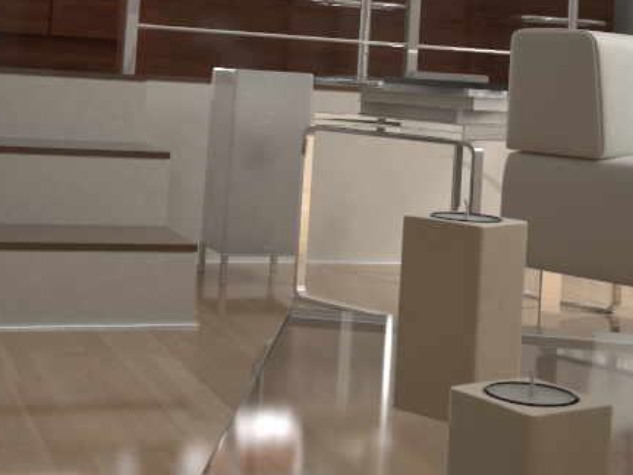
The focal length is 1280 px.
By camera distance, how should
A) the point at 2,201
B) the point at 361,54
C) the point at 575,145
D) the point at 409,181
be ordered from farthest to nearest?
1. the point at 361,54
2. the point at 409,181
3. the point at 2,201
4. the point at 575,145

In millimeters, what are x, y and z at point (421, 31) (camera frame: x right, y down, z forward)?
(391, -761, 4732)

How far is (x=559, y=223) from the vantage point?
2.08 metres

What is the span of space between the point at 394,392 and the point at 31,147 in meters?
1.73

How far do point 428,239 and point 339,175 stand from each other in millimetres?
2404

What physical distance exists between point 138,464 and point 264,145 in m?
1.37

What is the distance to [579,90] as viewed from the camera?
2.03m

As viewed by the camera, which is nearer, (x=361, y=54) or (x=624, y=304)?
(x=624, y=304)

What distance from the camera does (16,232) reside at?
2429mm

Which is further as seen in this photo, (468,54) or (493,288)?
(468,54)

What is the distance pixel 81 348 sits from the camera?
86.9 inches

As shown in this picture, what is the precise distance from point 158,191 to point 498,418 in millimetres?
1969

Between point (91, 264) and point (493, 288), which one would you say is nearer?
point (493, 288)

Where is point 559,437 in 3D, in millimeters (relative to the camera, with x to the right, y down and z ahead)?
(130, 105, 722)

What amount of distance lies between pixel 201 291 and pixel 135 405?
944 mm

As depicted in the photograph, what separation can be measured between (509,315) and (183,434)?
2.96 feet

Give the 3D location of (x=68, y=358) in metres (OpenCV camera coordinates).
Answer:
(-0.40, 0.19, 2.13)

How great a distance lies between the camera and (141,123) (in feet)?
9.39

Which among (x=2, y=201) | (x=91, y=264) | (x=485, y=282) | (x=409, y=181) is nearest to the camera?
(x=485, y=282)

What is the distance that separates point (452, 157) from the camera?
342 cm

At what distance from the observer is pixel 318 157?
3.29 meters

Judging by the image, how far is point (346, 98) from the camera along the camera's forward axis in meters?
3.29

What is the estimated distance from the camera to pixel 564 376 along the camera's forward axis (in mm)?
1086
